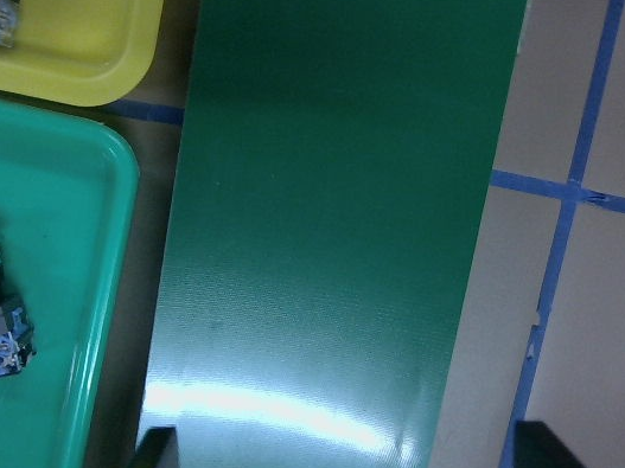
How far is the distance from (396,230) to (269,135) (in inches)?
3.04

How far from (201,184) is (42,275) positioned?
13.0cm

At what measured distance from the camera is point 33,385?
326 millimetres

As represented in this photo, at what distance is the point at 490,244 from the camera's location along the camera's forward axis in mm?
353

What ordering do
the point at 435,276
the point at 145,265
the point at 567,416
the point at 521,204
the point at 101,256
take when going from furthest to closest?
the point at 567,416 > the point at 521,204 > the point at 145,265 > the point at 101,256 > the point at 435,276

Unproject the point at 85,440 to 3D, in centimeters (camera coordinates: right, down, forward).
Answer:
(-13.1, 12.0, 31.6)

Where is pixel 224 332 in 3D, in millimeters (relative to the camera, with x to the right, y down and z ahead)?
(-43, 48, 270)

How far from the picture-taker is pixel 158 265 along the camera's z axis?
0.33m

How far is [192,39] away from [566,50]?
0.741 ft

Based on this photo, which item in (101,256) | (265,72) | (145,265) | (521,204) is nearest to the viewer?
(265,72)

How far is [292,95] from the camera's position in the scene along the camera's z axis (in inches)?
10.22

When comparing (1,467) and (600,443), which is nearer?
(1,467)

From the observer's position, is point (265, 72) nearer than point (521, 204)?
Yes

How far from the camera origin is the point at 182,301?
266 mm

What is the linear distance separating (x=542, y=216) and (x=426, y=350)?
13.4 centimetres

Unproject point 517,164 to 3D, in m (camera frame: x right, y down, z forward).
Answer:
(0.128, -0.044, 0.348)

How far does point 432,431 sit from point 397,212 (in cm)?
11.6

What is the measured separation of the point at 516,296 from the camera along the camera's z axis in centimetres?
35.9

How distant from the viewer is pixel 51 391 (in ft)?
1.07

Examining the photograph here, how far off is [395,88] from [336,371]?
0.14 meters

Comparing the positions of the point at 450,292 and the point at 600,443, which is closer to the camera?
the point at 450,292

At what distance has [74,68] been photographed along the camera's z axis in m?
0.29

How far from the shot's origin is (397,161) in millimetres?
269
